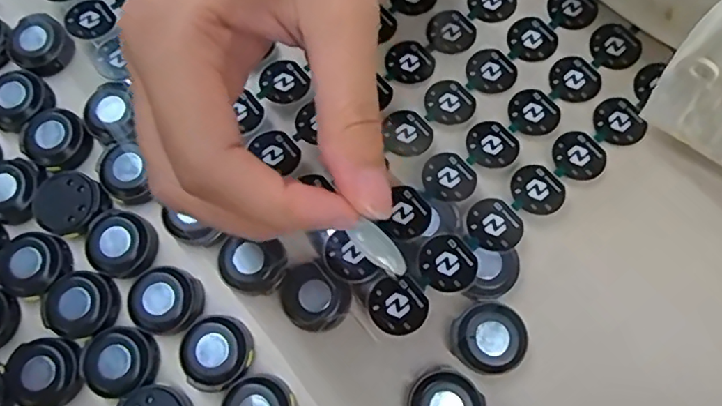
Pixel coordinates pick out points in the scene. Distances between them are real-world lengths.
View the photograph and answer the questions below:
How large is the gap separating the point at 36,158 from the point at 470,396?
225 mm

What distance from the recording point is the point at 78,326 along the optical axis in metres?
0.236

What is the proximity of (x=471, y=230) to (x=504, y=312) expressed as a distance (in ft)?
0.120

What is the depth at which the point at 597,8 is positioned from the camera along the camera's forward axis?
273mm

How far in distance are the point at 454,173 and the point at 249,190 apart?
12.7cm

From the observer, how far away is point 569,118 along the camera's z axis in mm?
257

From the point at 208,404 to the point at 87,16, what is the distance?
0.195m

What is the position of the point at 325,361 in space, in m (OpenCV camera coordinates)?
(-0.015, 0.068, 0.237)

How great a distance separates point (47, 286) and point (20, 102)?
0.299 ft

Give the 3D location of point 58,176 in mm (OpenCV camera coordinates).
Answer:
(-141, -12, 255)

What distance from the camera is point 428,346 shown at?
235 mm

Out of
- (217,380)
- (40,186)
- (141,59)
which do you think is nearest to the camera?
(141,59)

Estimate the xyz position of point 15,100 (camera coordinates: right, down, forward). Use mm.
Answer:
(-166, -50, 264)

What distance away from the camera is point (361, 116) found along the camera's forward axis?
15.6 centimetres

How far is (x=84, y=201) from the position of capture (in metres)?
0.250

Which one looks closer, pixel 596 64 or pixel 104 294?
pixel 104 294

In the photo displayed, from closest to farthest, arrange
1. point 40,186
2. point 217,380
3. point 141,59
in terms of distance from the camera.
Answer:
point 141,59 < point 217,380 < point 40,186

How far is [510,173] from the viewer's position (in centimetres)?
24.8

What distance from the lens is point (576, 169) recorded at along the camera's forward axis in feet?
0.817

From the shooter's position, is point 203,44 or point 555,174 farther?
point 555,174

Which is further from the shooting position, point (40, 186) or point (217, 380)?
point (40, 186)

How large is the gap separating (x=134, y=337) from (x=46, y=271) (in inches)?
2.02

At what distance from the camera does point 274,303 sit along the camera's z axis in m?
0.244
